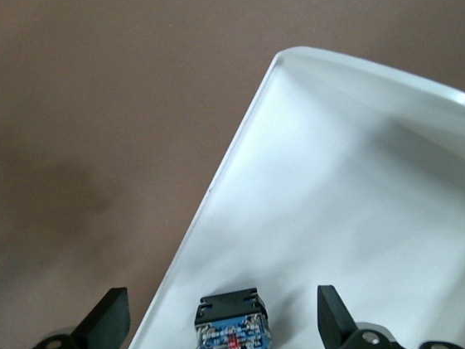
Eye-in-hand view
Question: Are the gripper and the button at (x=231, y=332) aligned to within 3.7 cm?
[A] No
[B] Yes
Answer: [B] Yes

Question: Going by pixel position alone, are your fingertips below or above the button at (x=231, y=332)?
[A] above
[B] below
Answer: [A] above

